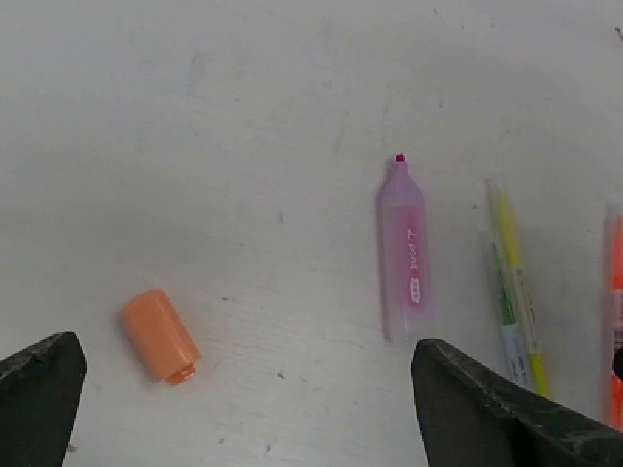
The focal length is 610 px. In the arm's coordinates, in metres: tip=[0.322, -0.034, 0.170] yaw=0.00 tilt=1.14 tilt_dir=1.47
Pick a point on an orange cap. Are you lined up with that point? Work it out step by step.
Orange cap: at (152, 323)
Spot straight below the gripper: (189, 391)
Offset right in the image ≈ -0.020 m
Offset up in the image ≈ 0.029 m
Image right, in the arm's axes = (cos(yaw), sin(yaw)) = (cos(0.00), sin(0.00)) = (1.000, 0.000)
Image up, in the arm's axes = (-sin(yaw), cos(yaw)) = (0.000, 1.000)
Move = offset right × image right + offset up × image up = -0.020 × (1.000, 0.000) + 0.029 × (0.000, 1.000) = (-0.020, 0.029) m
Goal = tip + move = (0.322, -0.034) + (-0.020, 0.029) = (0.302, -0.005) m
Distance to move = √((-0.020)² + 0.029²) = 0.035 m
Lined up (within 0.02 m)? 0.035 ≥ 0.02, so no
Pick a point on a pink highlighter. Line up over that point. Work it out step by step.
Pink highlighter: at (410, 322)
Spot straight below the gripper: (189, 391)
Offset right in the image ≈ 0.110 m
Offset up in the image ≈ 0.036 m
Image right, in the arm's axes = (cos(yaw), sin(yaw)) = (cos(0.00), sin(0.00)) = (1.000, 0.000)
Image up, in the arm's axes = (-sin(yaw), cos(yaw)) = (0.000, 1.000)
Move = offset right × image right + offset up × image up = 0.110 × (1.000, 0.000) + 0.036 × (0.000, 1.000) = (0.110, 0.036) m
Goal = tip + move = (0.322, -0.034) + (0.110, 0.036) = (0.432, 0.002) m
Distance to move = √(0.110² + 0.036²) = 0.116 m
Lined up to begin with (within 0.02 m)? 0.116 ≥ 0.02, so no
